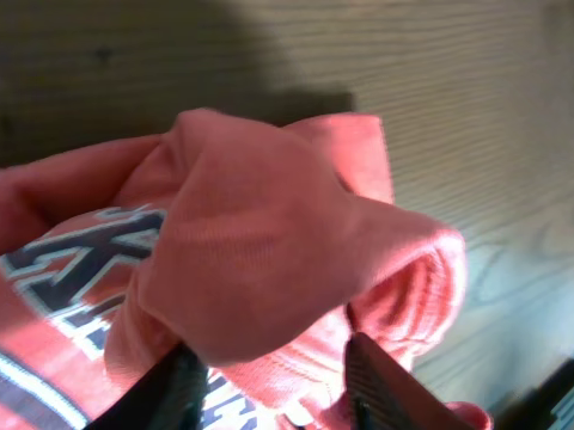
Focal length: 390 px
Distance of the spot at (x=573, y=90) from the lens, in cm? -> 33.4
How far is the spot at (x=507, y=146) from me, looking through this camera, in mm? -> 292
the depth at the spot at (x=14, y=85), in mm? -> 120
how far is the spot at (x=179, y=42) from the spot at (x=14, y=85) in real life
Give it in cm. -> 5.8
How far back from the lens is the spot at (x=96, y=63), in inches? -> 5.2
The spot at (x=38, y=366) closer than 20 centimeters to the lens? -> Yes.
